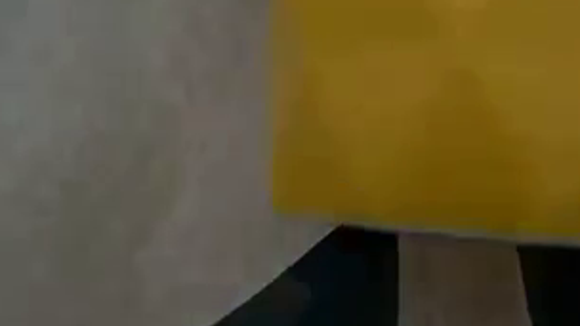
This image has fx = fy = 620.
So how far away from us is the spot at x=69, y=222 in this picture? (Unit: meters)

0.189 meters

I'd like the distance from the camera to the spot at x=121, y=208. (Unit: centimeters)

18.5 centimeters

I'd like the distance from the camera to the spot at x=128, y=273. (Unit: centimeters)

17.6 centimeters

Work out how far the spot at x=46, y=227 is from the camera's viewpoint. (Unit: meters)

0.191 meters

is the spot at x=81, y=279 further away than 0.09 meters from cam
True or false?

True

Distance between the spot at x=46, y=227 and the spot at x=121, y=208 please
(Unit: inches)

0.9 inches

